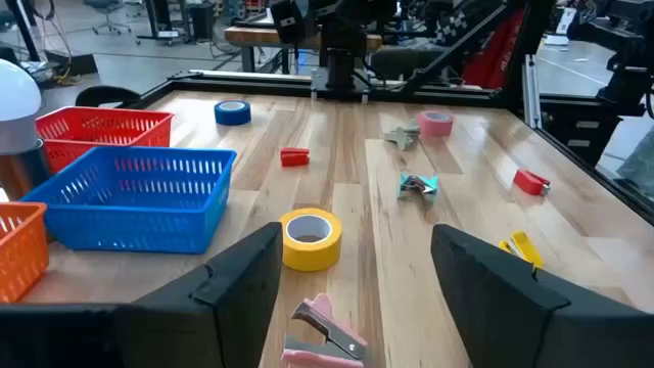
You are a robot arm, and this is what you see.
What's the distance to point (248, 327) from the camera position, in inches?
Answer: Somewhere near 2.9 inches.
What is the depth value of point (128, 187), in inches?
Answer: I'd estimate 14.8 inches.
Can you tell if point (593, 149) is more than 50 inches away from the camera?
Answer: no
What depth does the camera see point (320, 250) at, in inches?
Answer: Estimated at 11.4 inches.
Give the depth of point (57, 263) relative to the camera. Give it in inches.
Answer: Its depth is about 11.4 inches.
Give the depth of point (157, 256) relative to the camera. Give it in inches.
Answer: Roughly 11.9 inches from the viewpoint.
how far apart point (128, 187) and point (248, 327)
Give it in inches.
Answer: It's about 14.5 inches.
